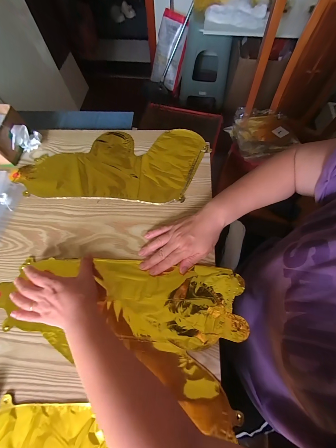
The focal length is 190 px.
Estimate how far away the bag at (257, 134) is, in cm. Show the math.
Endpoints: (240, 107), (268, 157)
Physical span: about 24.0 cm
Apparent span = sqrt((268 - 240)^2 + (157 - 107)^2) = 57 px
Distance from the camera = focal length * physical span / apparent span = 190 * 24.0 / 57 = 80.0 cm
